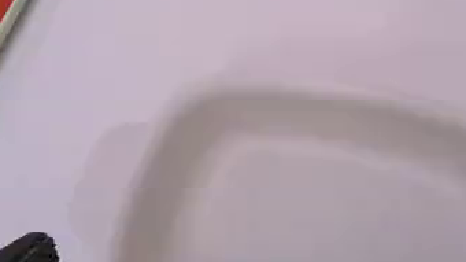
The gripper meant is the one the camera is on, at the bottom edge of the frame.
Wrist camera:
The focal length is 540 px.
the white empty dish at pixel x=320, y=235 offset from gripper (L/R):
Right: 1.3cm
the white empty dish at pixel x=320, y=235 camera depth:
27.1cm
